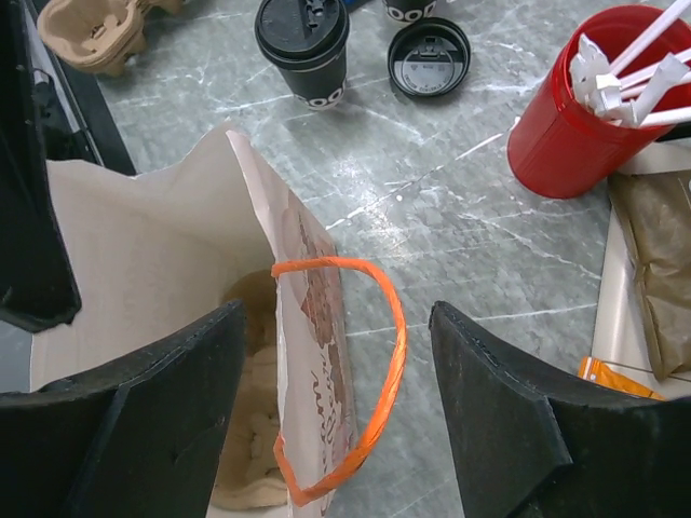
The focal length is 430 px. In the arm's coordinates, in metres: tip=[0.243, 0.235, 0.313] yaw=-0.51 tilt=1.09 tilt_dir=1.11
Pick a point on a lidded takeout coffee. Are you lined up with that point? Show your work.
Lidded takeout coffee: pixel (303, 49)
Spot straight below the gripper: (379, 334)
Error right in the picture ≈ -0.061 m
Error up in the picture ≈ 0.250 m
Picture right, in the arm's axes = (cos(yaw), sin(yaw)) = (cos(-0.51), sin(-0.51)) = (0.873, -0.488)
Picture up, in the arm's axes = (-sin(yaw), cos(yaw)) = (0.488, 0.873)
Move = error right × picture right + error up × picture up = -0.061 × (0.873, -0.488) + 0.250 × (0.488, 0.873) = (0.069, 0.248) m
Target = tip + move = (0.243, 0.235) + (0.069, 0.248) = (0.312, 0.483) m
Distance to move = √(0.069² + 0.248²) = 0.257 m
Lined up (within 0.02 m)? 0.257 ≥ 0.02, so no
